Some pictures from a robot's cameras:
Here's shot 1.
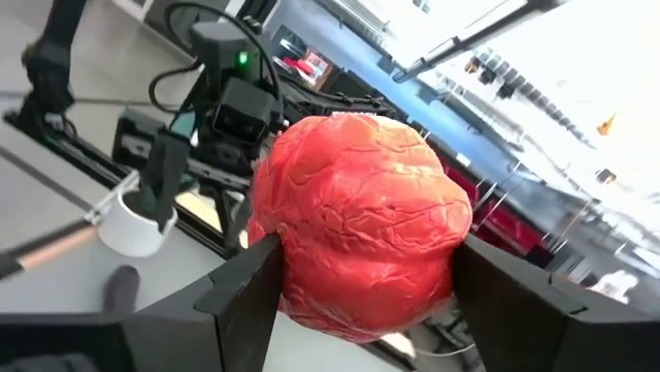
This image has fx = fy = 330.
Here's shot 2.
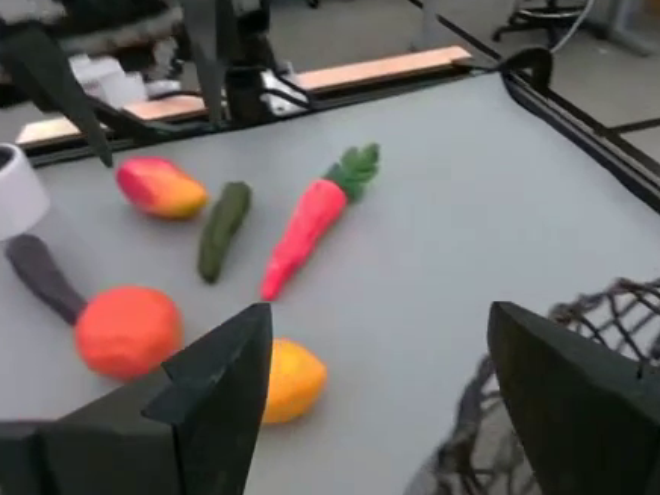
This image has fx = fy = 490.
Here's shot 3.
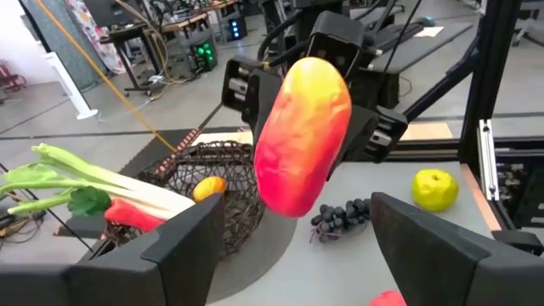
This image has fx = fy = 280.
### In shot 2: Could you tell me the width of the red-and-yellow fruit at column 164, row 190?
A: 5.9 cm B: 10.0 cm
A: 5.9 cm

